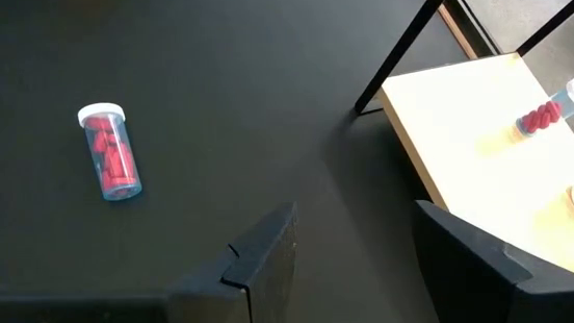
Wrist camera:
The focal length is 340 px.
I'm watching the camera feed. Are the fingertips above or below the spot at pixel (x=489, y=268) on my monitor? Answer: above
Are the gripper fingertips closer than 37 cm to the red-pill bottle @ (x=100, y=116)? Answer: yes
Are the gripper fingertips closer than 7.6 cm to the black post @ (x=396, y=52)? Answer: no
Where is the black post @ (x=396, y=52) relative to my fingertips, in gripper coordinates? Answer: right by 3.8 cm; up by 4.4 cm; forward by 17.1 cm
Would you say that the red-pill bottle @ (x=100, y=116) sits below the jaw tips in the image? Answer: no
